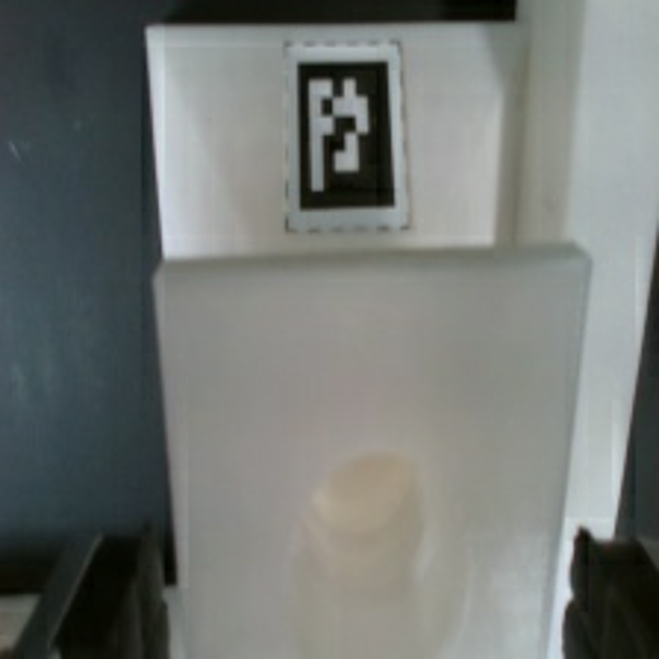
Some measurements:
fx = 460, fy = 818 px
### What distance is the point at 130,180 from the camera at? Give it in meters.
0.116 meters

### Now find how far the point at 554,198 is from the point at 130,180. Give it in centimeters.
9.8 centimeters

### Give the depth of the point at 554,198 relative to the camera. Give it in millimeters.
97 millimeters

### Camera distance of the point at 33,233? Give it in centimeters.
11.6 centimeters

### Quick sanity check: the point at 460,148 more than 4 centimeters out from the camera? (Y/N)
Y

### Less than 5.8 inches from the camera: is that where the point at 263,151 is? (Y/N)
Y

